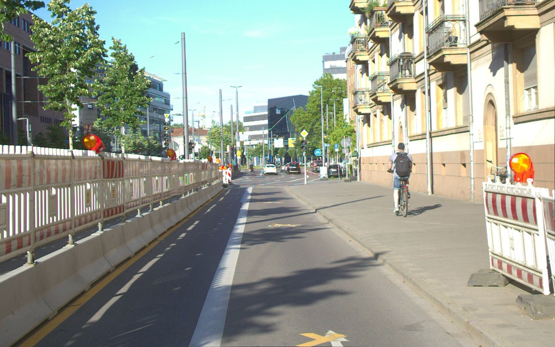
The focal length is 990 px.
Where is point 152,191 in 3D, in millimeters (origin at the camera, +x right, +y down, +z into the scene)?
(-2367, 414, 19043)

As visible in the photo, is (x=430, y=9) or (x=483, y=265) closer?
(x=483, y=265)

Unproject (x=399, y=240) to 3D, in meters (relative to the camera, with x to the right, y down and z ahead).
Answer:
(2.12, 1.20, 16.94)

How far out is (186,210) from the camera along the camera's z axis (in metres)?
25.8

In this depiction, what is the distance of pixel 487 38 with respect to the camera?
94.4 ft

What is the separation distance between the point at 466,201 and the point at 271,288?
18395mm

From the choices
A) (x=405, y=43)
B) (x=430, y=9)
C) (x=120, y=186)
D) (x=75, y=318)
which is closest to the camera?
(x=75, y=318)

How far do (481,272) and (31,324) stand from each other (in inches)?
226

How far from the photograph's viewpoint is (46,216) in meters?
9.82

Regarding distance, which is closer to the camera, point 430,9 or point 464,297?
point 464,297

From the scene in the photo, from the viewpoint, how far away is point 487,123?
29205 millimetres

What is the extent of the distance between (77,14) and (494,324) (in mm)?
20395

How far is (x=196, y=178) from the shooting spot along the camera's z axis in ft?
101

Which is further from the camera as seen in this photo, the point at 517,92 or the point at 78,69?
the point at 78,69

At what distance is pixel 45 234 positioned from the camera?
31.9 feet

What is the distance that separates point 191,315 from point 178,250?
685 cm

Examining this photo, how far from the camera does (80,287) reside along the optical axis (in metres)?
10.6

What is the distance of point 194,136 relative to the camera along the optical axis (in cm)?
6373

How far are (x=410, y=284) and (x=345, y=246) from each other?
5.20 m

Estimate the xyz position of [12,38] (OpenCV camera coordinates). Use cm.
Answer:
(-459, -228, 1727)

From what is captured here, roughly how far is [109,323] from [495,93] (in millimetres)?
21004

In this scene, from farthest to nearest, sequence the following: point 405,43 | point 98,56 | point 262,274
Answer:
point 405,43 > point 98,56 > point 262,274

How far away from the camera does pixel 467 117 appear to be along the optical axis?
107ft
